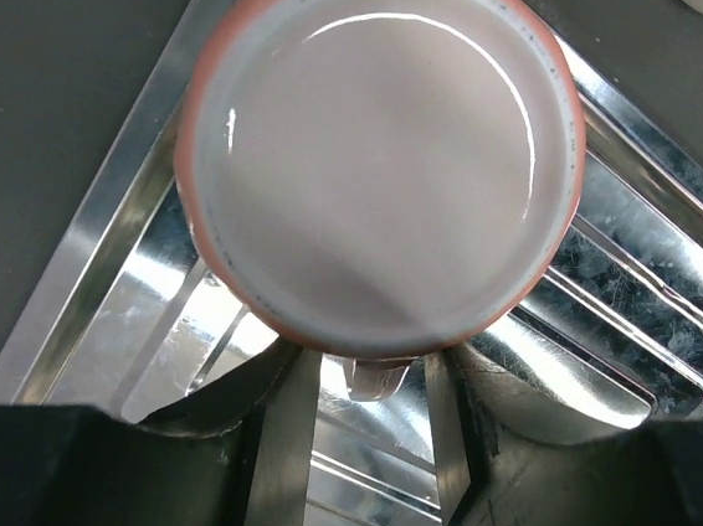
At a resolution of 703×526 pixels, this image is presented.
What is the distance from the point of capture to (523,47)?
0.08 m

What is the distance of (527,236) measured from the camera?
9.5 cm

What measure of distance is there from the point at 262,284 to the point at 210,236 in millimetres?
13

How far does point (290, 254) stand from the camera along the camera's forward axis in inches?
3.62

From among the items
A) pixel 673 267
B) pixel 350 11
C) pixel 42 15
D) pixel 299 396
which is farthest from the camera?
pixel 673 267

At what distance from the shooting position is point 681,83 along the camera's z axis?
178 mm

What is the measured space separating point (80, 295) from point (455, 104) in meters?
0.15

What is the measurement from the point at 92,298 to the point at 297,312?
4.68 inches

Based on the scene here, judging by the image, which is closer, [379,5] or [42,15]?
[379,5]

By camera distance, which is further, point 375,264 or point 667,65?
point 667,65

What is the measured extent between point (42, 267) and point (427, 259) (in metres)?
0.15

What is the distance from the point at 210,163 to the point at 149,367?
137mm

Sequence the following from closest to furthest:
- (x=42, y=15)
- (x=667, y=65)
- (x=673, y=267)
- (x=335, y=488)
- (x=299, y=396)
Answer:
(x=299, y=396), (x=42, y=15), (x=667, y=65), (x=673, y=267), (x=335, y=488)

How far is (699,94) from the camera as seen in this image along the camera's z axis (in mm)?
181

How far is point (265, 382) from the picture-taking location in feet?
0.30

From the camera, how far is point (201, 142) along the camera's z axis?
84mm

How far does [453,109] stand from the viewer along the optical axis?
0.09 meters

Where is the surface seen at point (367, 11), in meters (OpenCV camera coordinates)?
(0.003, -0.042, 0.080)

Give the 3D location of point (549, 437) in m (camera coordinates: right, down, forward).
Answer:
(0.025, 0.022, 0.060)

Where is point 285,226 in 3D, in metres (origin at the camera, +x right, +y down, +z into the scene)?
(-0.012, -0.007, 0.090)

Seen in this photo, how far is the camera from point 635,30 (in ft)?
0.56

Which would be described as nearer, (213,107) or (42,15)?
(213,107)

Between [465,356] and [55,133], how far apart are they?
0.492ft
